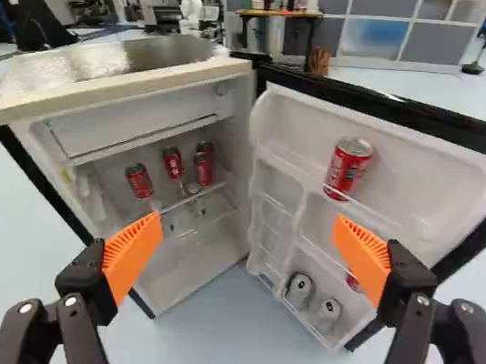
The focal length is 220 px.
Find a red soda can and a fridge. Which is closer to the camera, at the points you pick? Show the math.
Red soda can: pixel (137, 177), depth: about 63.9 cm
Fridge: pixel (439, 187), depth: about 29.8 cm
Depths: 29.8 < 63.9
Answer: fridge
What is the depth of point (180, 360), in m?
0.661
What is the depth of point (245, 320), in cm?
75.2
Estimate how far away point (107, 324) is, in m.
0.112
